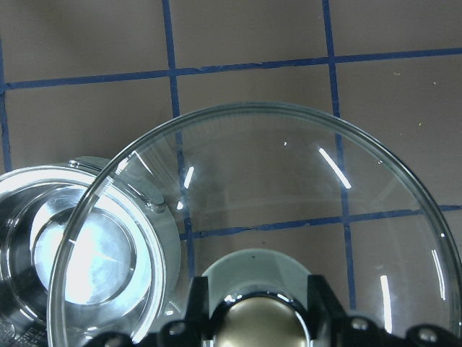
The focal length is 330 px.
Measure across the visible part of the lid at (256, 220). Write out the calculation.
True span ≈ 22.2 cm
Opposite edges: (67, 227), (441, 215)
Span in pixels = √((441 - 67)² + (227 - 215)²) = 374 px
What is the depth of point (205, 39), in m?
0.48
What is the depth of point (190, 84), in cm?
48.2
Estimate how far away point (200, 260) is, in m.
0.48
